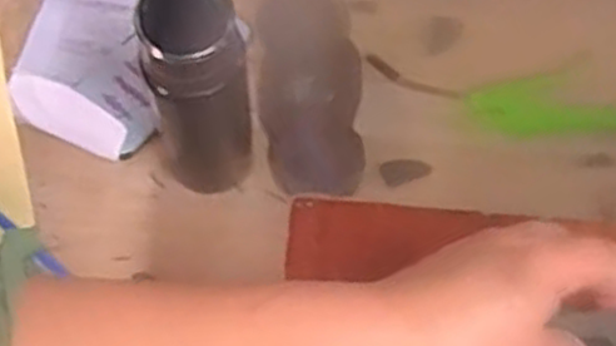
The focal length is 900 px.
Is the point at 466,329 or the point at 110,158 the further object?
the point at 110,158

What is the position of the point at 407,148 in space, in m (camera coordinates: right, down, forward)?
(0.086, -0.021, 0.795)

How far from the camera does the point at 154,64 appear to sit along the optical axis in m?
0.596

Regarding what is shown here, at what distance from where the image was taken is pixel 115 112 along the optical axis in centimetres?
78.0

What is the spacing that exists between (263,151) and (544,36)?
272 mm

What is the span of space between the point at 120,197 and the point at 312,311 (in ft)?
1.506

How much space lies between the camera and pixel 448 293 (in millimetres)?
354

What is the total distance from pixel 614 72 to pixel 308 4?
275 mm

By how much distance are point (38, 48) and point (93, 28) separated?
5.4 cm

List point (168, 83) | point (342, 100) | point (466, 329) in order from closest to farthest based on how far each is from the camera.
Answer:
1. point (466, 329)
2. point (168, 83)
3. point (342, 100)

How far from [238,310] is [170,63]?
0.915 feet

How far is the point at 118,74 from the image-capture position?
31.82 inches

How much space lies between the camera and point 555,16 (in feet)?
2.734

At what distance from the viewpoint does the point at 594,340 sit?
419 mm

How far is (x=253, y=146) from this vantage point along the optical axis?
0.774 metres

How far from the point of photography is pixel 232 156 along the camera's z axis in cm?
77.4

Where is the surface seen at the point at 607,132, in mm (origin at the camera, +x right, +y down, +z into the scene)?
(255, -34, 789)

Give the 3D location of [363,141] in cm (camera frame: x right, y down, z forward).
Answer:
(4.8, -2.7, 78.8)

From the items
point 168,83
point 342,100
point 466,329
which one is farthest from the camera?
point 342,100

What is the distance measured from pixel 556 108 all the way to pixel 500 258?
1.523 feet

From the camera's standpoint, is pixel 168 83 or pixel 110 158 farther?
pixel 110 158

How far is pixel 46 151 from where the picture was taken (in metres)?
0.783
